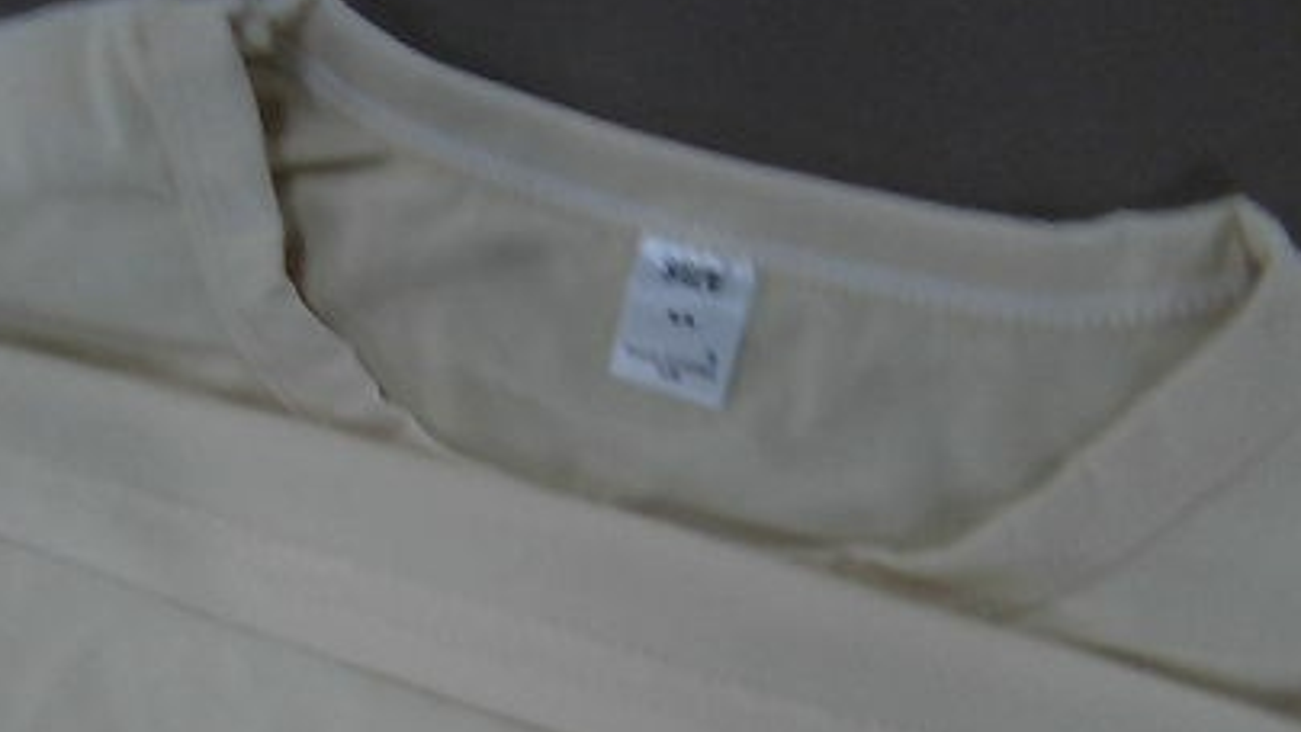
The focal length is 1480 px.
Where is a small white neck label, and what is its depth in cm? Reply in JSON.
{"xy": [685, 293], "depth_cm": 25.3}
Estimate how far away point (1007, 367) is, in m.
0.246
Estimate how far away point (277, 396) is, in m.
0.278
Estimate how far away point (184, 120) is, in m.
0.260
